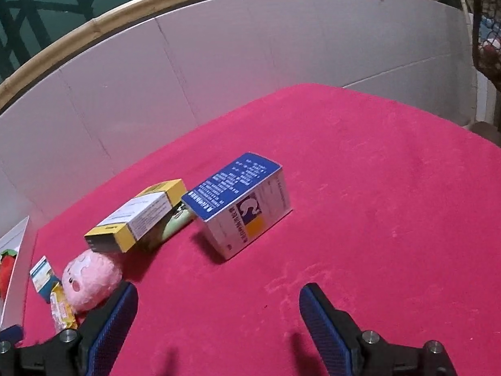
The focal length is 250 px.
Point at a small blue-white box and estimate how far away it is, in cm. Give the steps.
Pixel: (240, 202)
Edges: (203, 228), (283, 174)
Size in the image = sqrt((283 - 203)^2 + (228 - 174)^2) = 97 px
True size ≈ 7.9 cm
Depth = focal length * true size / size in the image = 250 * 7.9 / 97 = 20.4 cm
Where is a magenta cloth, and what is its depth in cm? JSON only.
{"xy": [418, 225], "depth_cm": 15.5}
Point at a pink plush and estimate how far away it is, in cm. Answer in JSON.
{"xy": [91, 277], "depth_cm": 20.9}
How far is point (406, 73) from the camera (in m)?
0.582
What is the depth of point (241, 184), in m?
0.198
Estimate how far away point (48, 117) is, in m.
0.350
